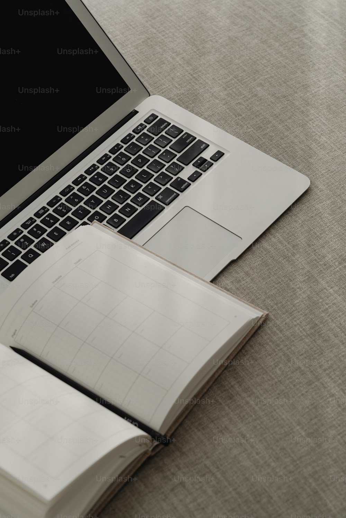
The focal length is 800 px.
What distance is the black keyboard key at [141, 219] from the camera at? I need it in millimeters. Close to 847 millimeters.
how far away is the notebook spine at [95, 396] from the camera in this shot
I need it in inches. Approximately 28.9 inches.
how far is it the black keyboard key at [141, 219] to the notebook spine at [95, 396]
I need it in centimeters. ~20.6 centimeters
